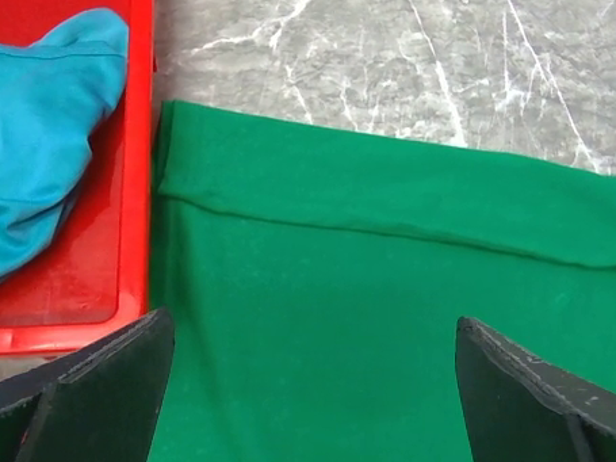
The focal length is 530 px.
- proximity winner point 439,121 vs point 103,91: point 103,91
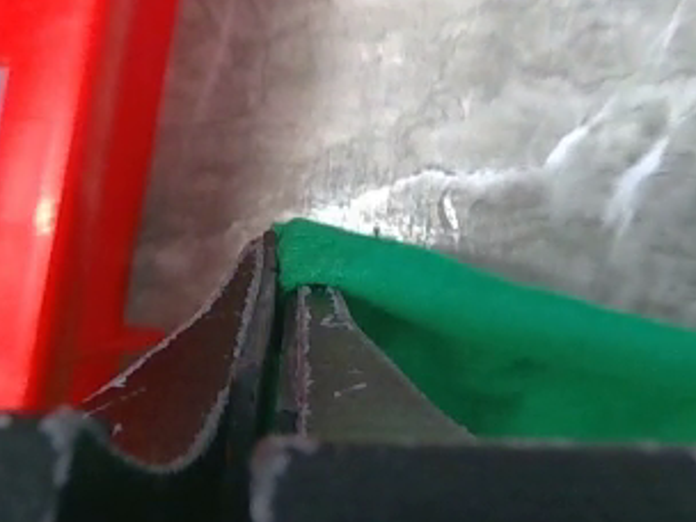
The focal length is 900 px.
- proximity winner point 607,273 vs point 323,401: point 323,401
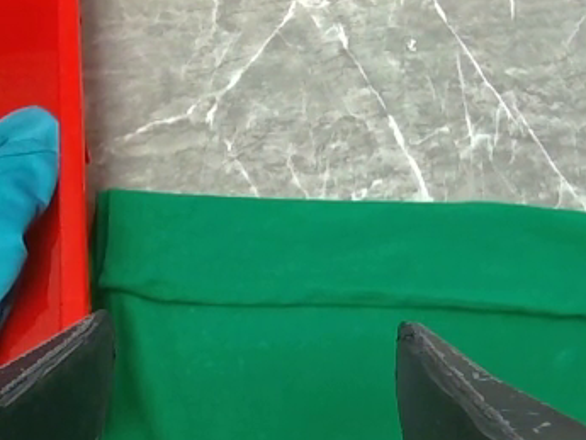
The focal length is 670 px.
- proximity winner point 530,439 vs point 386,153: point 530,439
